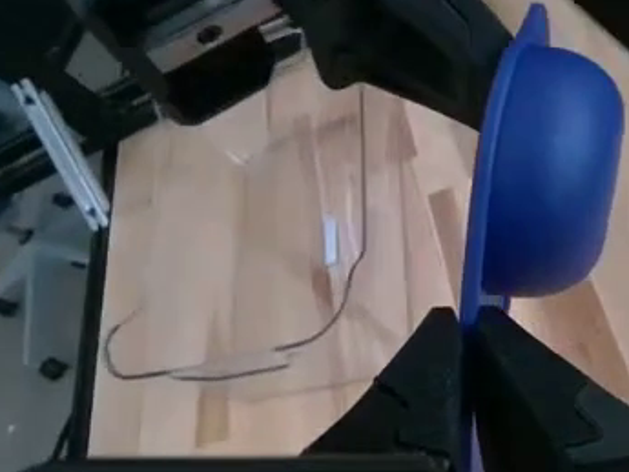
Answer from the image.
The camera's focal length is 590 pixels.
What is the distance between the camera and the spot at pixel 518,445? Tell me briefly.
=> Looks like 66 mm.
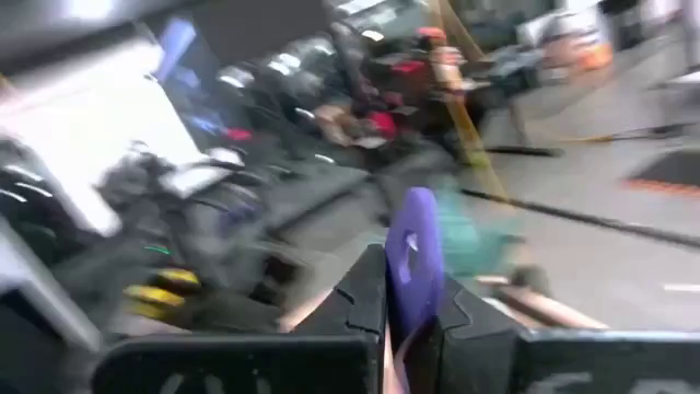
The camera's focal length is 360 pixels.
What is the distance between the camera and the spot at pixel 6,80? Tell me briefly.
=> Looks like 2522 mm.
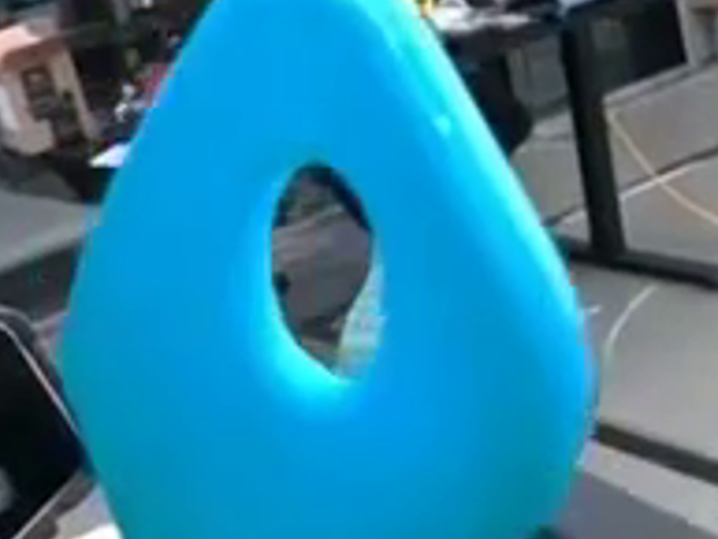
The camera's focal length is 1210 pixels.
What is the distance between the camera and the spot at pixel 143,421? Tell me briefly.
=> Looks like 91 mm.
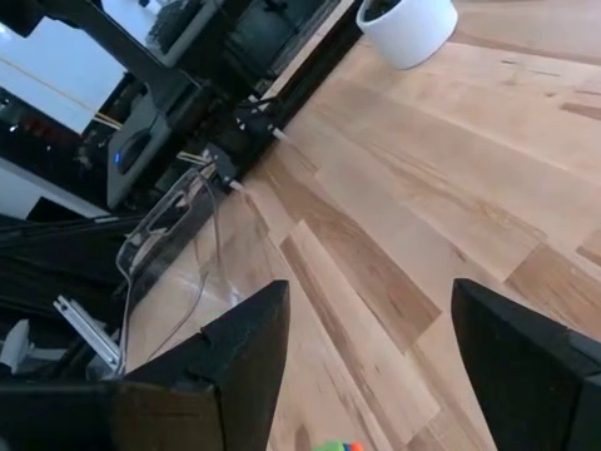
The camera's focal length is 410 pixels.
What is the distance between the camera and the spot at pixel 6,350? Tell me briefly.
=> Looks like 1452 mm.
